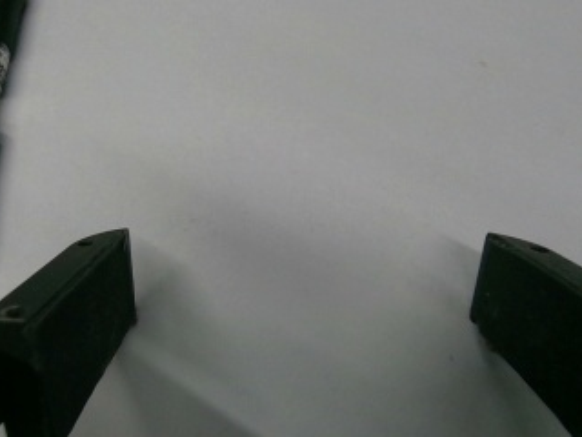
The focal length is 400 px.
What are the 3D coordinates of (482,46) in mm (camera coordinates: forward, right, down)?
(152, 71, -64)

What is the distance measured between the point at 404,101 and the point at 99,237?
0.106 metres

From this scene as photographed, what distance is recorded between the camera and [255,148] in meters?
0.122

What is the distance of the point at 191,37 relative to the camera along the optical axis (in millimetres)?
144

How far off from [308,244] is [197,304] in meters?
0.033

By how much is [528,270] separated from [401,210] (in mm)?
44

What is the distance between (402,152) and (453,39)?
6.1cm

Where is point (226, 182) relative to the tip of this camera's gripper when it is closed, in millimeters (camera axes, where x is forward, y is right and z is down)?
(2, -20, -19)

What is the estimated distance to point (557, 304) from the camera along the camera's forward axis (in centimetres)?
6.8

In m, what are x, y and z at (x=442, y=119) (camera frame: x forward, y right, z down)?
(0.133, 0.049, -0.032)

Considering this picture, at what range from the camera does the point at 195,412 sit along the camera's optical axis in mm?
86

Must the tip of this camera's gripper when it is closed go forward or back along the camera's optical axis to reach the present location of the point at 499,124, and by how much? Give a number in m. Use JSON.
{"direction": "forward", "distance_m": 0.021}

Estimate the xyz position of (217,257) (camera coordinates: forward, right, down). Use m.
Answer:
(0.104, -0.020, 0.010)

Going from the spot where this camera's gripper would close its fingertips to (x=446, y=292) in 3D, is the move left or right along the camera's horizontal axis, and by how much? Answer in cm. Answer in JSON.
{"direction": "right", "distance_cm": 3.9}

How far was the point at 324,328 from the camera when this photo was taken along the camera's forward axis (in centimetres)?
9.7

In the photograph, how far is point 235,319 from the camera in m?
0.097

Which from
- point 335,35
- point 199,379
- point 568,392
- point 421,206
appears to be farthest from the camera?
point 335,35

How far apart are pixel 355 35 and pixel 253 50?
0.129 ft

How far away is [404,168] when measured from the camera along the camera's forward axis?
12.2cm

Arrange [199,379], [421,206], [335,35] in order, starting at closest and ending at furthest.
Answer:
[199,379] → [421,206] → [335,35]

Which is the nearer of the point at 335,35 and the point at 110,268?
the point at 110,268

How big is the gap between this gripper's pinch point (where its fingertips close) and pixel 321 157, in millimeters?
30

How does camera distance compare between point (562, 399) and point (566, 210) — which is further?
point (566, 210)

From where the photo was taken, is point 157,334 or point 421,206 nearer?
point 157,334

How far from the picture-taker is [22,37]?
0.456 ft

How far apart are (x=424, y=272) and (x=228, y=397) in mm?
59

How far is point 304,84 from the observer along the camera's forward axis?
13.6 centimetres
